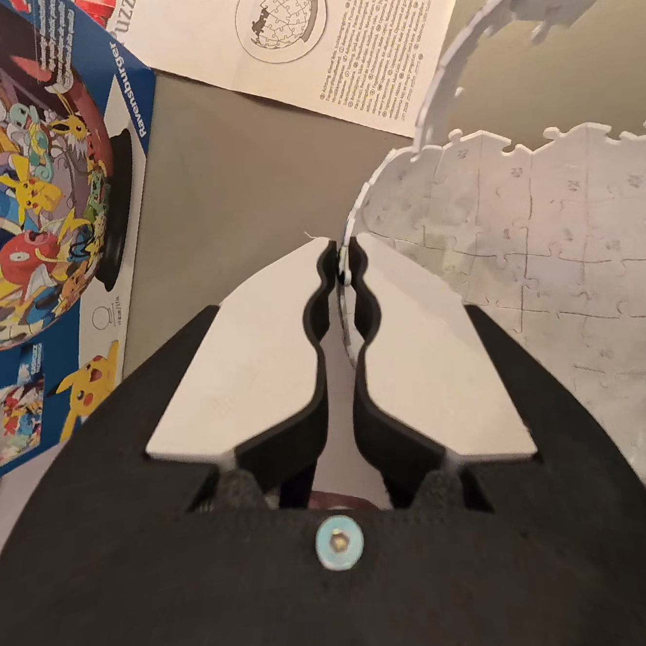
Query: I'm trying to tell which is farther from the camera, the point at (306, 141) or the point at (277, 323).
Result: the point at (306, 141)
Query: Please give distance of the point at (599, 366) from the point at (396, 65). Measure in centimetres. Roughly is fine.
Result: 17 cm
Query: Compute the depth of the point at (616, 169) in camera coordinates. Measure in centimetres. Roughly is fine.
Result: 13 cm
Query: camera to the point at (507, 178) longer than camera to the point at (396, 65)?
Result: no
